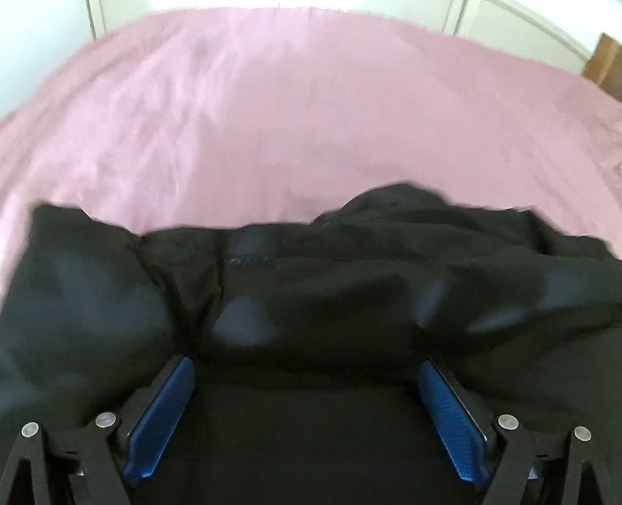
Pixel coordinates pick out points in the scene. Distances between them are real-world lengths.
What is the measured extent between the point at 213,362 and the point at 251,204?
130mm

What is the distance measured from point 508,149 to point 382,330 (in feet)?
1.25

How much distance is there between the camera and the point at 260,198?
229mm

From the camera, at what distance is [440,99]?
0.39m

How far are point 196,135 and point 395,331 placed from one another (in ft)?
0.85

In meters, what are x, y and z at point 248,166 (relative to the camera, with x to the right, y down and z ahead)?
(-0.053, -0.075, 0.249)

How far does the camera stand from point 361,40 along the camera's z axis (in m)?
0.50

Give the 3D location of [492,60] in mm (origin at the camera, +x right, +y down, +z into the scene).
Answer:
(476, -517, 559)

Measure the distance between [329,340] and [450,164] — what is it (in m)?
0.27

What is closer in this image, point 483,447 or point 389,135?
point 483,447

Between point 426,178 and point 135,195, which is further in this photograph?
point 426,178

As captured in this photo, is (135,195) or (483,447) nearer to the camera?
(483,447)

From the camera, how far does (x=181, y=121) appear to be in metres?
0.28

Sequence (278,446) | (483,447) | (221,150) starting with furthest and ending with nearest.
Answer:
(221,150) > (278,446) > (483,447)

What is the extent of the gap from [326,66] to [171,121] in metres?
0.25

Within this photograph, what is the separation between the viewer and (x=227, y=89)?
330mm

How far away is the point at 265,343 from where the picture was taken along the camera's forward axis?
0.413 ft

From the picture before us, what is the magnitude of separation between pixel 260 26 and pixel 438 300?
2.166 ft

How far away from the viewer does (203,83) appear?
0.34 meters

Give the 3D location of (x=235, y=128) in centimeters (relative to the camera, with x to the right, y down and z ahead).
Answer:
(-7.5, -12.7, 28.1)

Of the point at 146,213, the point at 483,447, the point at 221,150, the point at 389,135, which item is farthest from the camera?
the point at 389,135

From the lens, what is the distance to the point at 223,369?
0.425 feet

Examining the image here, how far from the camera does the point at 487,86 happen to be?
461 millimetres
